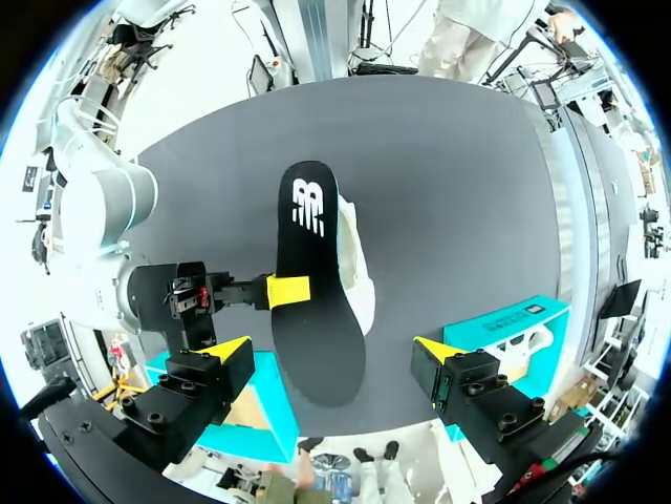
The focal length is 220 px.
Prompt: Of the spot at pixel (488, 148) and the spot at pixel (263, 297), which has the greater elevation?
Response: The spot at pixel (263, 297).

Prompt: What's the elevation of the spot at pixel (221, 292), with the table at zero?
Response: 12.0 inches.

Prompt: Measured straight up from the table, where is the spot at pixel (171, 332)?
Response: 12.8 inches.

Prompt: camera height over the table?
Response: 18.4 inches.

